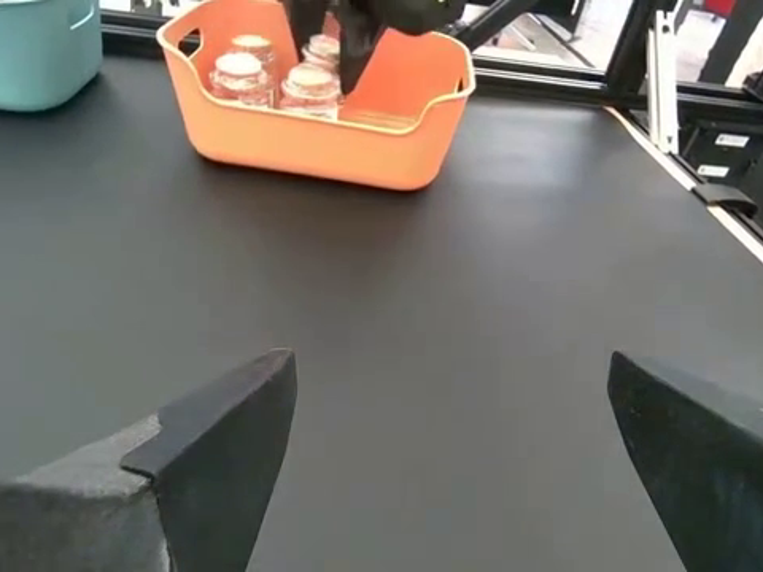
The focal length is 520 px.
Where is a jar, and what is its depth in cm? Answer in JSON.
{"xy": [239, 80], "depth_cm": 36.3}
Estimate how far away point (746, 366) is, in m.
0.30
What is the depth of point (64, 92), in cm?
38.6
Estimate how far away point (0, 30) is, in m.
0.33
